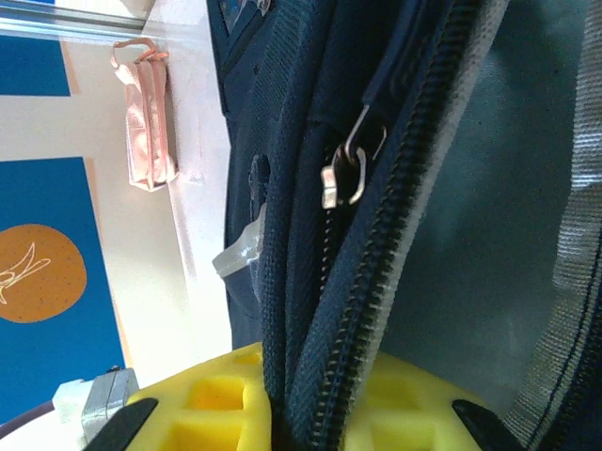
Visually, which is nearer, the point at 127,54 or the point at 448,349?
the point at 448,349

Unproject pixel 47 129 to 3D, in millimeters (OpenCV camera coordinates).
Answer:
(-431, -163, 627)

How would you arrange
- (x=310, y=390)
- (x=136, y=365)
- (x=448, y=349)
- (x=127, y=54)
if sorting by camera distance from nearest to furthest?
(x=310, y=390), (x=448, y=349), (x=127, y=54), (x=136, y=365)

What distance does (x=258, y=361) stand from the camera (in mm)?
79

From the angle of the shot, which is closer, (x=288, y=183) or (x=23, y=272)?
(x=288, y=183)

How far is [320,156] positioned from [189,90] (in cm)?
52.8

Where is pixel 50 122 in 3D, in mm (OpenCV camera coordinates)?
(-427, -175, 630)

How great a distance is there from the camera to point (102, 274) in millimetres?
662

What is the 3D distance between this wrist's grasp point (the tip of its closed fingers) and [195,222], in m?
0.544

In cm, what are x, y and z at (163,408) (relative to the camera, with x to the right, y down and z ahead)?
(-2.2, 3.1, 6.1)

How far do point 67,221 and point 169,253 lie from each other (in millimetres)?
184

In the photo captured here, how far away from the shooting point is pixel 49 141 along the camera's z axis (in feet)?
2.059

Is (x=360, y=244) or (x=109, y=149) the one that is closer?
(x=360, y=244)

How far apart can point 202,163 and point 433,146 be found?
512mm

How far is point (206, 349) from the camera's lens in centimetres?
67.7

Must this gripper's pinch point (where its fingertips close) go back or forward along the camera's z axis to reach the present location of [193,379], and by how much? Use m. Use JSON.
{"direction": "back", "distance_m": 0.023}

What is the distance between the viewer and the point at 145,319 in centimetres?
69.8

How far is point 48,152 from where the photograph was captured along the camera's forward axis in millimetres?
626

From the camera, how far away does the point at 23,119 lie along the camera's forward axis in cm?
61.0

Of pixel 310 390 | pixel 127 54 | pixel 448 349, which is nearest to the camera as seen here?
pixel 310 390

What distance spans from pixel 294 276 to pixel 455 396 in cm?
3.5

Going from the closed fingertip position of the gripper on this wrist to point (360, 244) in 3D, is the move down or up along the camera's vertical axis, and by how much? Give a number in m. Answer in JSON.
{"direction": "up", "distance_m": 0.031}

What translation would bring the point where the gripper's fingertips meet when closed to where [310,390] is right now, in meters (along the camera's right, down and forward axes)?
(0.001, -0.007, -0.033)

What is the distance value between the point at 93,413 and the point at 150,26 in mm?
637

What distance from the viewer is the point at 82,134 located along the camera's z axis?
2.149ft

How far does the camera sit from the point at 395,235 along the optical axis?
2.37 inches

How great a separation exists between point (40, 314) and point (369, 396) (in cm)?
70.7
